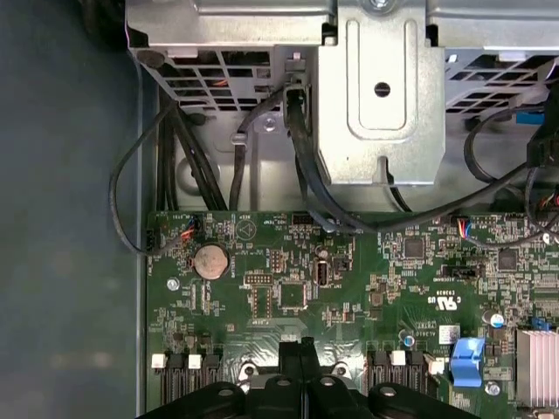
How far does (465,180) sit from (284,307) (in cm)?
14.3

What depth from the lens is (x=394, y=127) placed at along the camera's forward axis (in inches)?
5.07

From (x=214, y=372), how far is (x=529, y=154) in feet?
0.673

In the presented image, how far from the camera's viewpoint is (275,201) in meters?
0.225

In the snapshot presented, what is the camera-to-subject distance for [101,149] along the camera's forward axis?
0.161 meters

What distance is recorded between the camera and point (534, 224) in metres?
0.200

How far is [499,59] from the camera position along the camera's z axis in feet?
0.453

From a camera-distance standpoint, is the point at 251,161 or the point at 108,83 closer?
the point at 108,83

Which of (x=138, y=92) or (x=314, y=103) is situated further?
(x=138, y=92)

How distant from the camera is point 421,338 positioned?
0.210 m

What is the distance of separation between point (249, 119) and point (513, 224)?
17.5cm

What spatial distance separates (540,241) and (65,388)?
261 mm

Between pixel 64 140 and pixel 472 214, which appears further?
pixel 472 214

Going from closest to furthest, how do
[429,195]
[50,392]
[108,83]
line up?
[50,392] < [108,83] < [429,195]

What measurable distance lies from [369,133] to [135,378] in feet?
0.610

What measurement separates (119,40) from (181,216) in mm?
98

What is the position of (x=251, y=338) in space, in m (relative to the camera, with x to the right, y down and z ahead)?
(-0.016, 0.076, 0.209)

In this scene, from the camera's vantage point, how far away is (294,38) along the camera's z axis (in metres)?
0.132

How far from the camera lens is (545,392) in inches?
7.90

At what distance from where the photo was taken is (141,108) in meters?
0.201

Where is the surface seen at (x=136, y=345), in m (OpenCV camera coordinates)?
(-0.083, 0.077, 0.201)

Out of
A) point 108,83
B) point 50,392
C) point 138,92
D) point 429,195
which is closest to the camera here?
point 50,392

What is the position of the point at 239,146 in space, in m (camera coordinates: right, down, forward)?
(-0.024, -0.043, 0.223)
